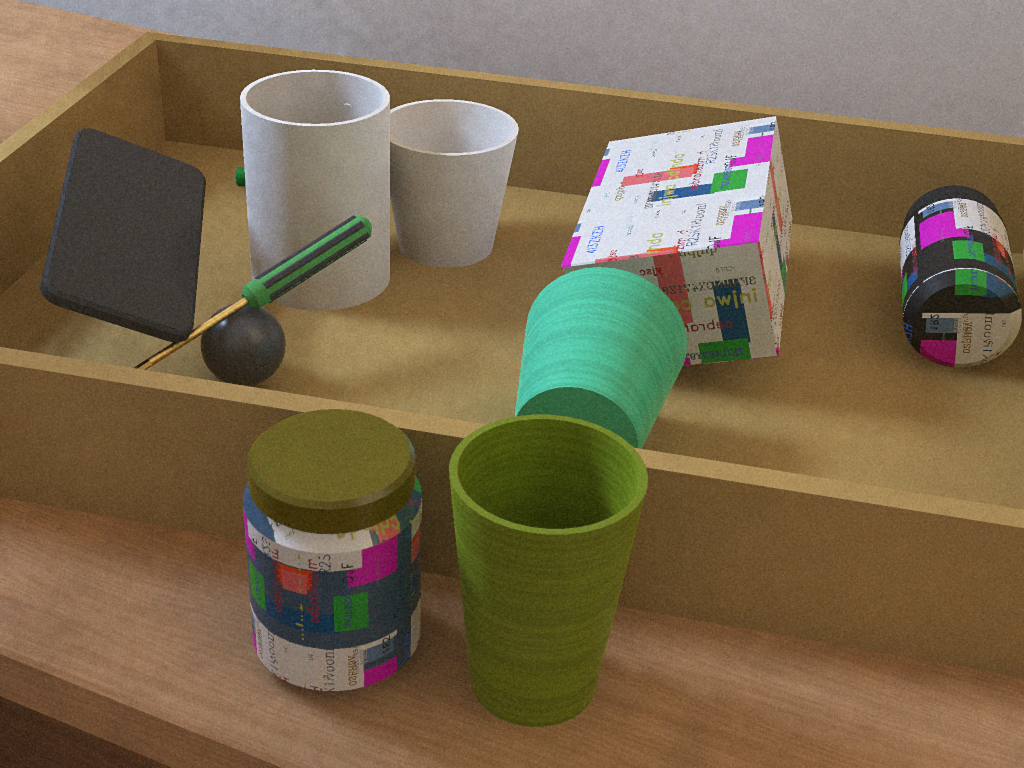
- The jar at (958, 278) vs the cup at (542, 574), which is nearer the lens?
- the cup
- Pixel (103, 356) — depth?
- 74.0 centimeters
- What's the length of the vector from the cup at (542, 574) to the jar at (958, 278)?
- 35.8 centimeters
